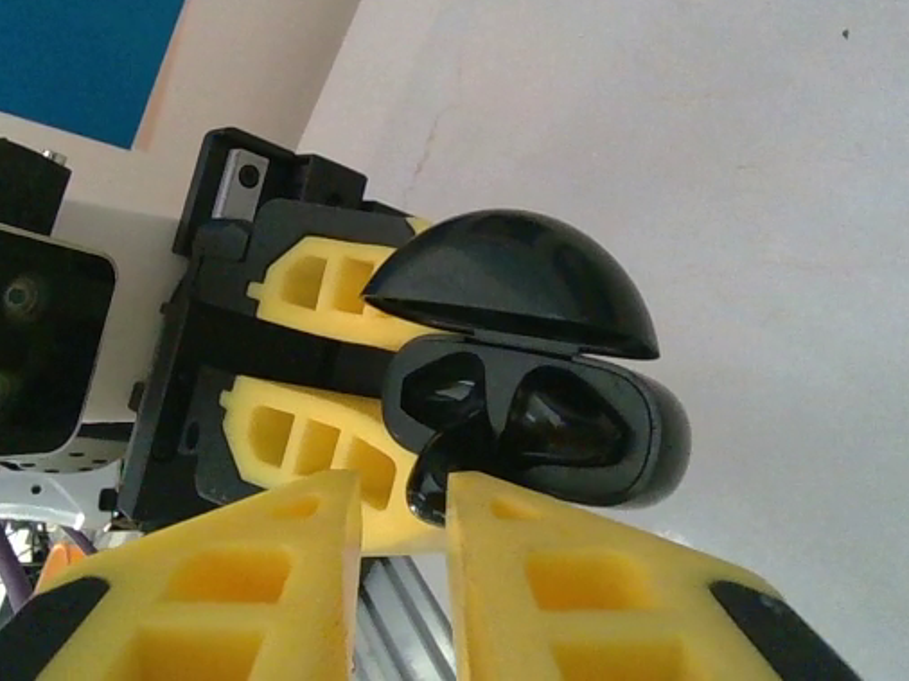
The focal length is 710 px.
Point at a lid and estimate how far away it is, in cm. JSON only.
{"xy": [500, 272], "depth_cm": 9.6}
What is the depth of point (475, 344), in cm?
11.0
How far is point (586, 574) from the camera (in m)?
0.07
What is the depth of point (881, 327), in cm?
25.0
